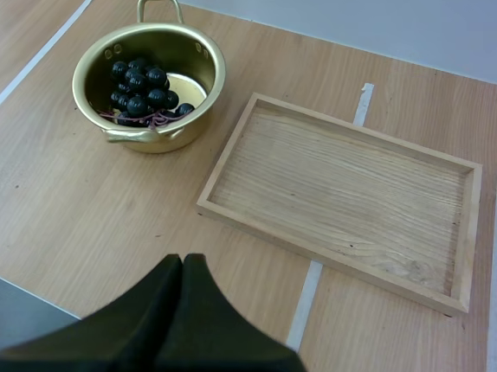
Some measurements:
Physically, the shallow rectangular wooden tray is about 263 mm in length.
